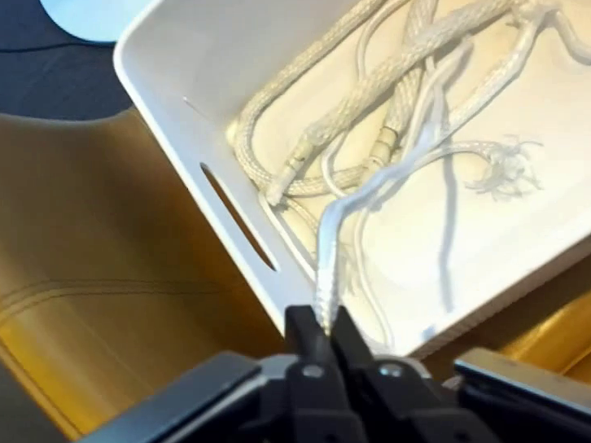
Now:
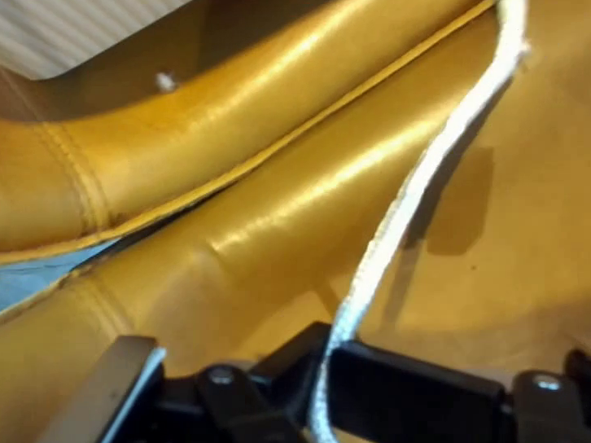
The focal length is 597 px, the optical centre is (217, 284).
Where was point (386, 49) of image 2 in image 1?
out of view
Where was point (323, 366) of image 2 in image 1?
on the gripper
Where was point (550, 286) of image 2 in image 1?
out of view
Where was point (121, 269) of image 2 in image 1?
out of view
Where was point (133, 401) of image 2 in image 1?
on the gripper
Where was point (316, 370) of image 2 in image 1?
on the gripper
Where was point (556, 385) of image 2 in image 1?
on the gripper
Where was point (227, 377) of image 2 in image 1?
on the gripper
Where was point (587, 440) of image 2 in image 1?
on the gripper
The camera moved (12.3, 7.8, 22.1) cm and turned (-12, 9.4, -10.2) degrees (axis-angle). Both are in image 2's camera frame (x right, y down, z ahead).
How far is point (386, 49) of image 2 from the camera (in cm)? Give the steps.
Same point in image 1: out of view, so can't triangulate
Depth by eye ≈ 24.0 cm
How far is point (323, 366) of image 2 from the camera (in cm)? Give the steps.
Same point in image 1: it moves with the camera, so can't triangulate
Depth by eye ≈ 12.8 cm
